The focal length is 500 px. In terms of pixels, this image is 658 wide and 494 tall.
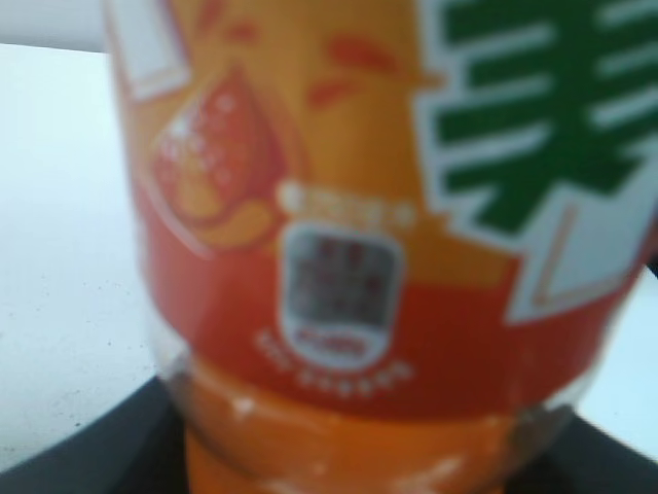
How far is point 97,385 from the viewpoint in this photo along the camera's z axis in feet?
0.53

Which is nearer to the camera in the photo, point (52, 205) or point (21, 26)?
point (52, 205)

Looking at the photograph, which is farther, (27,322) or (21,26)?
(21,26)

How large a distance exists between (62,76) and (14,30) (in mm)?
89

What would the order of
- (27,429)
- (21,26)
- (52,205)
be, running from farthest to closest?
(21,26) → (52,205) → (27,429)

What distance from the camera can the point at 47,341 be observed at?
0.17 metres

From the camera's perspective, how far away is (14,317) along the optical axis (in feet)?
0.58

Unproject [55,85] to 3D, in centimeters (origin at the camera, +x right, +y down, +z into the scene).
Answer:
(-17.4, -9.2, 32.0)

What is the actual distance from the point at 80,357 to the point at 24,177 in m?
0.12

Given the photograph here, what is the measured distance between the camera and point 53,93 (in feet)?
1.03

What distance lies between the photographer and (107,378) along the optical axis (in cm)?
16.4

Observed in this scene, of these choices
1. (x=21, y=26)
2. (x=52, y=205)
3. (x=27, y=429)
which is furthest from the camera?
(x=21, y=26)

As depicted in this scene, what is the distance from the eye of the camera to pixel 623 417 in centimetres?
18.9

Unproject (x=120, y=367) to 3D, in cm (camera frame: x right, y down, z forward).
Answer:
(-7.0, 4.4, 16.7)

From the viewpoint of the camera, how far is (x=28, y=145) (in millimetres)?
263

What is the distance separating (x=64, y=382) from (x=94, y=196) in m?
0.11

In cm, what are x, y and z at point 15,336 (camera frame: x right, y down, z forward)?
(-10.6, 3.5, 17.0)

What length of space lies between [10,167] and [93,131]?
0.169 feet

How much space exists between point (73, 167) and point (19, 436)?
0.15m

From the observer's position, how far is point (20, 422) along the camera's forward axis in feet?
0.48

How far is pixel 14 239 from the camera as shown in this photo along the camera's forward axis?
0.680ft

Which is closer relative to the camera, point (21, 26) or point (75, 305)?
point (75, 305)
